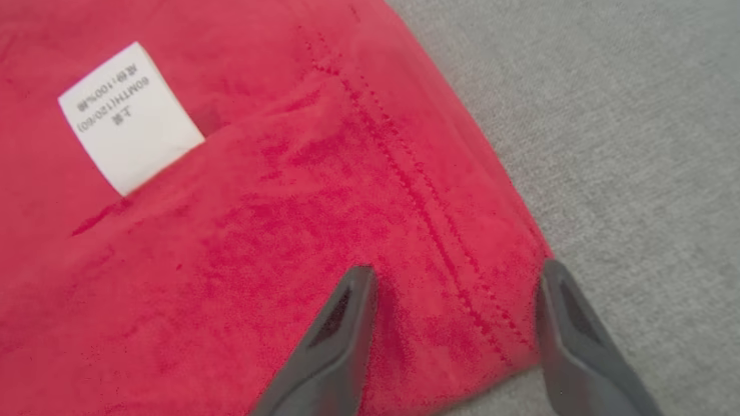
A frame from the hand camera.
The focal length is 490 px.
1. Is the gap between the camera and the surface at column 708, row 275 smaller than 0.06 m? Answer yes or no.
No.
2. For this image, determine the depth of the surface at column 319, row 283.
I'd estimate 0.116 m.
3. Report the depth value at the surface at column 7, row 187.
Somewhere near 0.179 m.
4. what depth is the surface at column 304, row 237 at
The surface at column 304, row 237 sits about 0.122 m away.
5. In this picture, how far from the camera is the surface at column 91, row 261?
It's about 0.134 m away.
